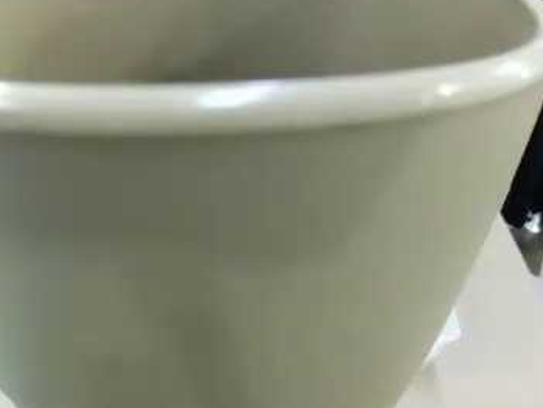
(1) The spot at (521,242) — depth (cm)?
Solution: approximately 206.9 centimeters
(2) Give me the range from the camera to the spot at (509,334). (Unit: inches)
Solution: approximately 20.7 inches
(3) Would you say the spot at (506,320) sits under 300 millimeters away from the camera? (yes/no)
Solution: no
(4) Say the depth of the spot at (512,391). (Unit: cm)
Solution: approximately 46.9 centimeters
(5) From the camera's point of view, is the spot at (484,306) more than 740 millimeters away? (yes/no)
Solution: no
